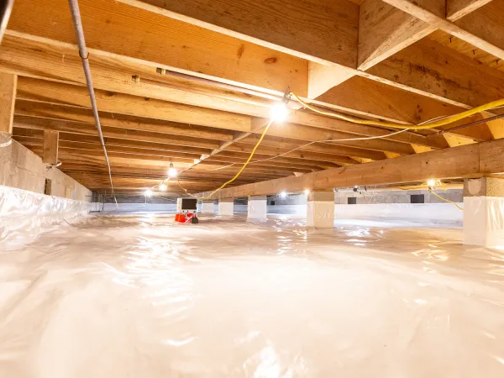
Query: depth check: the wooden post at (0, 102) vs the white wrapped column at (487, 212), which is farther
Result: the white wrapped column
